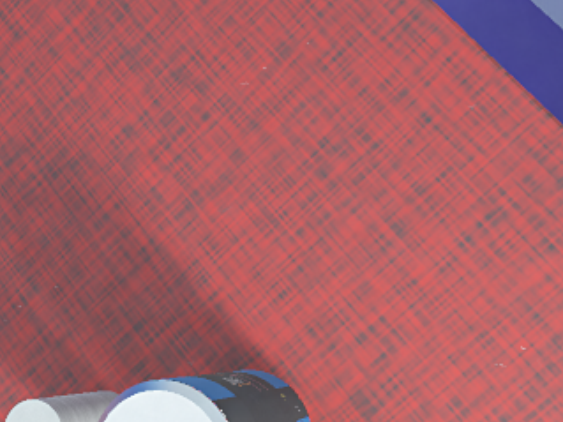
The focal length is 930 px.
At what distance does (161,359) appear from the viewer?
19.90 inches

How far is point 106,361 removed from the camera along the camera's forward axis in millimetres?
515

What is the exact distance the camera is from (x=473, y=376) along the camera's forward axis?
458 millimetres

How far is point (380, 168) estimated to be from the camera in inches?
19.04

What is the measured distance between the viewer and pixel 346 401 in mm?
474

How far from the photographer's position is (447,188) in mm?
473
